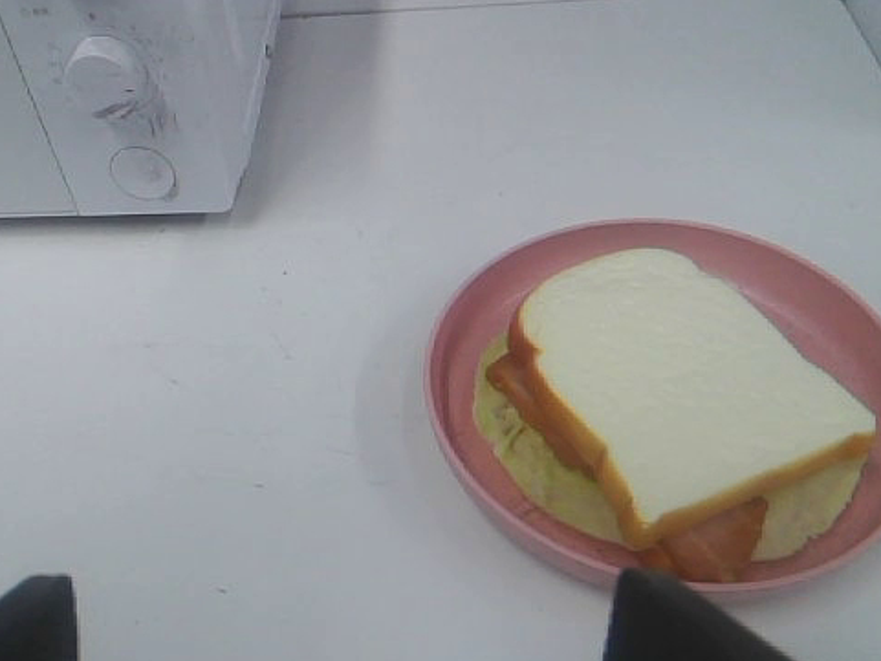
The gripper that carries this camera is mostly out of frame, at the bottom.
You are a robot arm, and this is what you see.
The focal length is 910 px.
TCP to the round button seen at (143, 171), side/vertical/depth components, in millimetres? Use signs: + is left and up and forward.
101, 11, 422

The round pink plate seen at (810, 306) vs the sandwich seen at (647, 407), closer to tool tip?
sandwich

